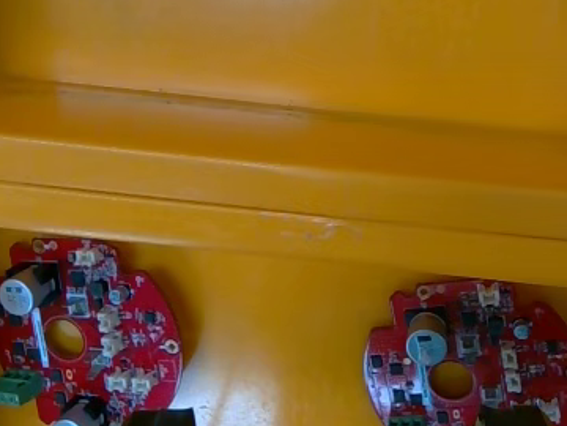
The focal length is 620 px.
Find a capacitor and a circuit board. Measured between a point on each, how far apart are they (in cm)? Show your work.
Capacitor: at (21, 292), depth ~ 24.3 cm
Circuit board: at (504, 351), depth ~ 25.3 cm
Difference across the image ~ 19.6 cm
Depth difference = 25.3 - 24.3 = 1.0 cm
Total distance = sqrt(difference across the image**2 + depth difference**2) = sqrt(19.6**2 + 1.0**2) = 19.6 cm
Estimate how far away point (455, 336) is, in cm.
25.7
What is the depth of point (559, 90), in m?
0.242
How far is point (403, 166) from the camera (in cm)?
19.6
